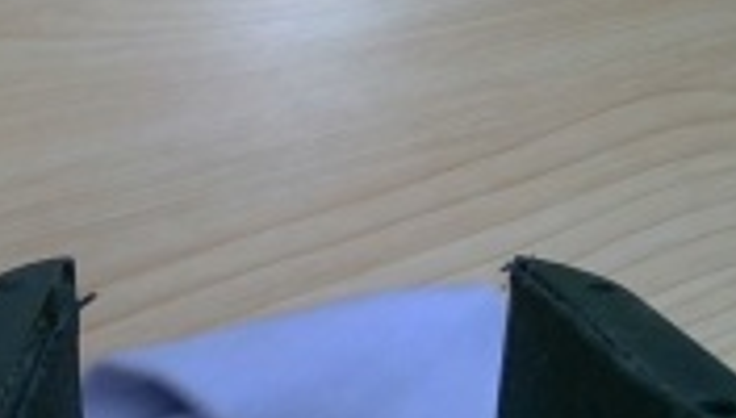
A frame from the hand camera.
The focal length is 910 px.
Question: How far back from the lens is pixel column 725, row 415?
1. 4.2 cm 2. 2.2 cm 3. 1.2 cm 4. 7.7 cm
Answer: 4. 7.7 cm

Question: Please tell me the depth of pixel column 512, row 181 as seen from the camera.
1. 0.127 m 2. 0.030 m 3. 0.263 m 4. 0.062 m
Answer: 3. 0.263 m

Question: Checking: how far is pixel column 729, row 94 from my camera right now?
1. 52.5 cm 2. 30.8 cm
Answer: 2. 30.8 cm

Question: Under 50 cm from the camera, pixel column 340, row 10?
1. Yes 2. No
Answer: 1. Yes

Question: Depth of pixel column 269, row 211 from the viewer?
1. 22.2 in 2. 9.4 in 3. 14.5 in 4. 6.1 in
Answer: 2. 9.4 in

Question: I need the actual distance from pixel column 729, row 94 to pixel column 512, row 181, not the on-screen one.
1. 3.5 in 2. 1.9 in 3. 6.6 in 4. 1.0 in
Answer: 1. 3.5 in

